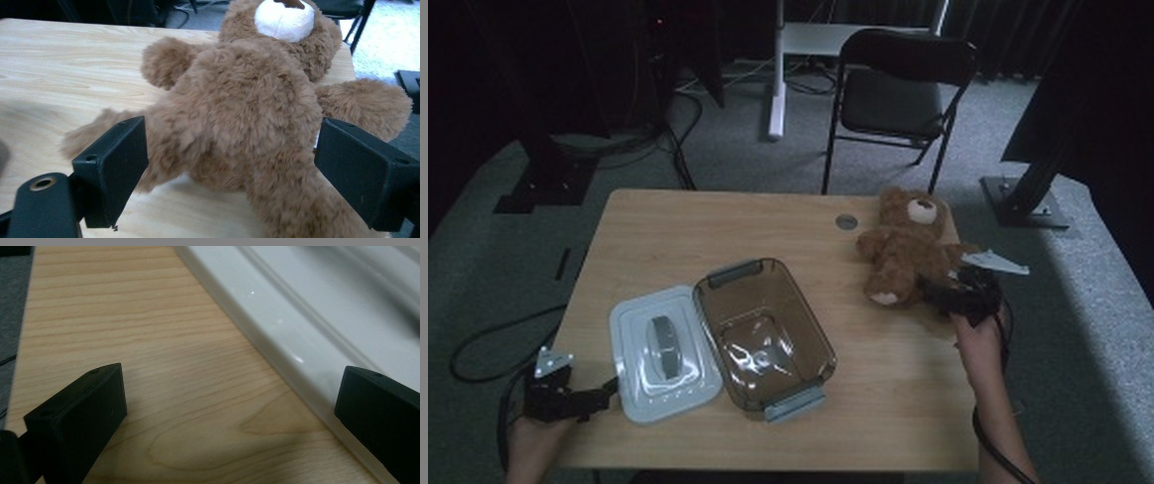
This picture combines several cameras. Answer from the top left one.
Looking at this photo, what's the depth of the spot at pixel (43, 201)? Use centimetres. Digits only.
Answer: 5.2
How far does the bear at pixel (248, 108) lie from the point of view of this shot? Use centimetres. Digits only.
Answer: 17.0
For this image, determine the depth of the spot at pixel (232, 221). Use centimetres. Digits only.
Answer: 19.9
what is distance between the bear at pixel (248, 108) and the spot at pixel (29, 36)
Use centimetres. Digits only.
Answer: 56.4
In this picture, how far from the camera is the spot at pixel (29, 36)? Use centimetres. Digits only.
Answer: 48.1
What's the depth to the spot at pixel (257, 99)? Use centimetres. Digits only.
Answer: 17.1
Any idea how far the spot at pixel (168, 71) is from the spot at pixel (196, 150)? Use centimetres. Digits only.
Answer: 8.9
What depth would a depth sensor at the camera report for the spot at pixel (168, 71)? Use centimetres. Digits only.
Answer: 21.6
